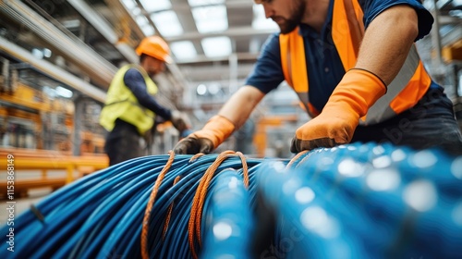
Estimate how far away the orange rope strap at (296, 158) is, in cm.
62.6
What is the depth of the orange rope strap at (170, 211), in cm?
62.6
